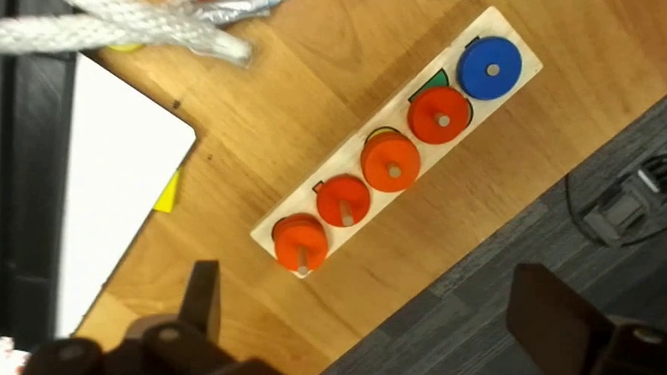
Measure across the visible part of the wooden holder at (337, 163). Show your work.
Real size ~ 21.5 cm
Opposite edges: (276, 260), (519, 35)
Size in pixels = sqrt((519 - 276)**2 + (260 - 35)**2) = 331 px
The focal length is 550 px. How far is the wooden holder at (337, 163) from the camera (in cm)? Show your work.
Distance = focal length * real size / size in pixels = 550 * 21.5 / 331 = 35.7 cm
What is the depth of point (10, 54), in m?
0.323
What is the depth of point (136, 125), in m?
0.351
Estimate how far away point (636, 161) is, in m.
1.291
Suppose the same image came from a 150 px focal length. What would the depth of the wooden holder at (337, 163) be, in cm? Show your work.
Distance = focal length * real size / size in pixels = 150 * 21.5 / 331 = 9.7 cm
